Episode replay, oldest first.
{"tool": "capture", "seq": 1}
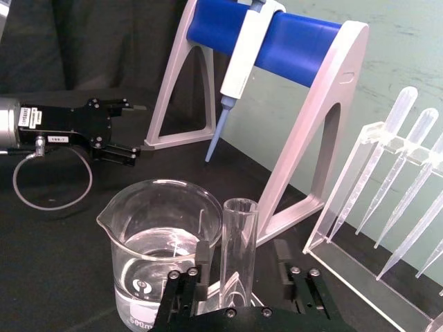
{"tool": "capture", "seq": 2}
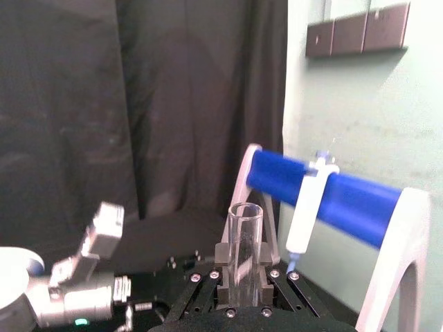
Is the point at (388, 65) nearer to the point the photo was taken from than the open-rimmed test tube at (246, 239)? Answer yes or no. No
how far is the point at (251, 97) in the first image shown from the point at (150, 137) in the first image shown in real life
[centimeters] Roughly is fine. 48 centimeters
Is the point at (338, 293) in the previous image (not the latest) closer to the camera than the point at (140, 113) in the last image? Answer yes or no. Yes
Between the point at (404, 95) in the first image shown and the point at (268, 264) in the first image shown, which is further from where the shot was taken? The point at (268, 264) in the first image shown
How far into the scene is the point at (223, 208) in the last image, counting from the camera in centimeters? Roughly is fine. 92 centimeters
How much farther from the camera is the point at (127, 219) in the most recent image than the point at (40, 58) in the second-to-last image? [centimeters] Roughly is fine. 15 centimeters
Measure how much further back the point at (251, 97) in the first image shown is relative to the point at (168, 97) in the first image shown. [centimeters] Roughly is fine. 41 centimeters
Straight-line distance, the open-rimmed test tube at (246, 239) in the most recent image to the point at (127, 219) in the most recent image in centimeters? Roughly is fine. 71 centimeters
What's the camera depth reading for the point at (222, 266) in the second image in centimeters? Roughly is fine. 14 centimeters
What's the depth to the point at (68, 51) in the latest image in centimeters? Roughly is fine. 59 centimeters
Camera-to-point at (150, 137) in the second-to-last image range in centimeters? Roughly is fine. 53 centimeters
